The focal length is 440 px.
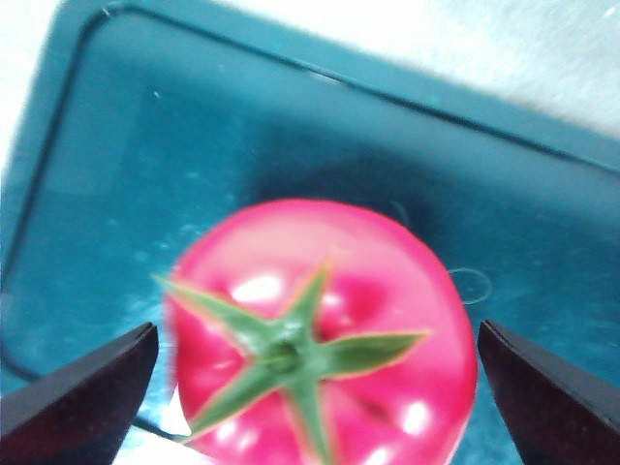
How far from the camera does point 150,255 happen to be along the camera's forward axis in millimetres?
159

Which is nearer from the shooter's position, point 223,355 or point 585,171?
point 223,355

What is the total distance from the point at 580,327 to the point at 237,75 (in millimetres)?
145

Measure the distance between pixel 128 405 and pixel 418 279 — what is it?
0.08 m

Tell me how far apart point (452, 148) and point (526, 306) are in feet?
0.19

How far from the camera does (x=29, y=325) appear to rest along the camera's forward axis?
163 mm

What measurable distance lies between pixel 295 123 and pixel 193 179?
0.04 metres

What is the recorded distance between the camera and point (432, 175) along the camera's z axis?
149 mm

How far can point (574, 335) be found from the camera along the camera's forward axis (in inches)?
5.79

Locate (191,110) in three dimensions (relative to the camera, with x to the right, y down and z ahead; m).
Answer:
(-0.045, -0.043, 0.156)

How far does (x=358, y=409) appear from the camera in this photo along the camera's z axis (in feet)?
0.29

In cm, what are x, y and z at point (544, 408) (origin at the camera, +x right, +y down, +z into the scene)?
(4.8, 3.7, 9.2)

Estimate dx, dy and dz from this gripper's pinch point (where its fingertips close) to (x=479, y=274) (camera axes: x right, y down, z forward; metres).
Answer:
(0.054, -0.015, 0.026)

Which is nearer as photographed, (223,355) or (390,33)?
(223,355)

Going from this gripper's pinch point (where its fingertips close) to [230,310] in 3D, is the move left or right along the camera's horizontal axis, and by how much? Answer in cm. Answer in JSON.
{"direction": "left", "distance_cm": 1.9}

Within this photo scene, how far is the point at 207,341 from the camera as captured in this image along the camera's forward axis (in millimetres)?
93

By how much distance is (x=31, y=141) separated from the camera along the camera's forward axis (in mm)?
158

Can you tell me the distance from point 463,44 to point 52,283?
169 mm

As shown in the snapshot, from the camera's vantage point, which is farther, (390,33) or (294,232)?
(390,33)

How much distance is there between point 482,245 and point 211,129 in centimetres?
10.3

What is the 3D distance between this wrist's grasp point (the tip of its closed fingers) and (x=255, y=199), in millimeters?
57

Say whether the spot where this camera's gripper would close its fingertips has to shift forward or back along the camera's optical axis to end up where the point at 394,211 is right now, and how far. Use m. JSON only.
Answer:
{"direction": "forward", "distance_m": 0.028}

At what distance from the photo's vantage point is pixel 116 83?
0.516 ft

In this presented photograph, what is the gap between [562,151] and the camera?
0.474 ft

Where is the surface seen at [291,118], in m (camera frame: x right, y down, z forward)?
(-0.009, -0.039, 0.153)
